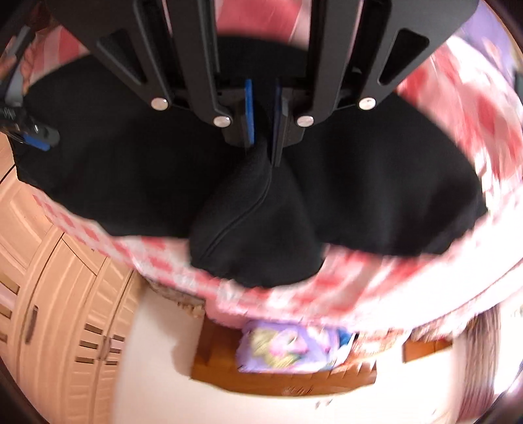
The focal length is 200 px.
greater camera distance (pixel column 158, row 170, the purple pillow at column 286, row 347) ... purple pillow at column 286, row 347
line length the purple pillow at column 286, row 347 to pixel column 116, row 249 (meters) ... 0.97
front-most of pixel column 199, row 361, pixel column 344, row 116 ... pixel column 344, row 116
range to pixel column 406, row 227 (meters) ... 0.21
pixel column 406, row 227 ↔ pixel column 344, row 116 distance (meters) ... 0.16
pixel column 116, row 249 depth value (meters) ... 0.41
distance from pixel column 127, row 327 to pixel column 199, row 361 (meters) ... 0.67
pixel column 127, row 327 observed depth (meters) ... 1.22
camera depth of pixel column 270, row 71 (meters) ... 0.12
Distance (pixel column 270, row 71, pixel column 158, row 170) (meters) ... 0.15
